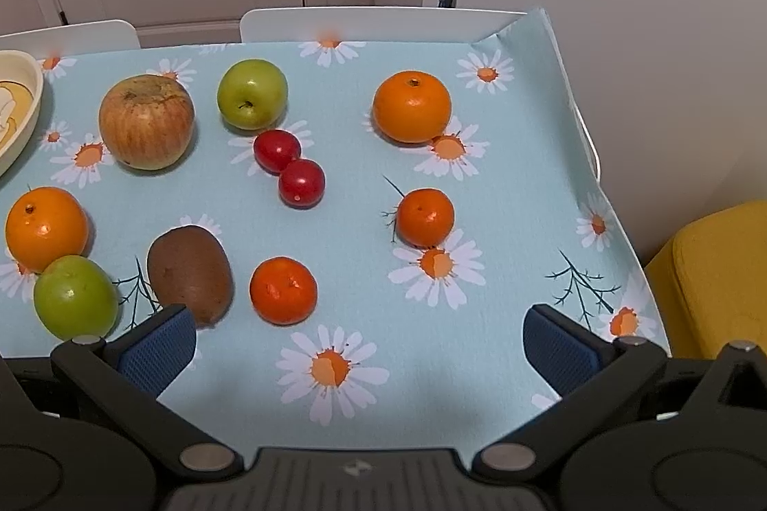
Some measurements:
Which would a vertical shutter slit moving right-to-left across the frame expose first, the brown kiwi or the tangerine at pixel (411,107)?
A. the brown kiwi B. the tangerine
B.
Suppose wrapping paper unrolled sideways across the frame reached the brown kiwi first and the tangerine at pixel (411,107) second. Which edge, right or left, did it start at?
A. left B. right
A.
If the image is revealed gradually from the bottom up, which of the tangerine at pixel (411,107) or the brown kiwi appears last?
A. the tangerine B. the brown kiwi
A.
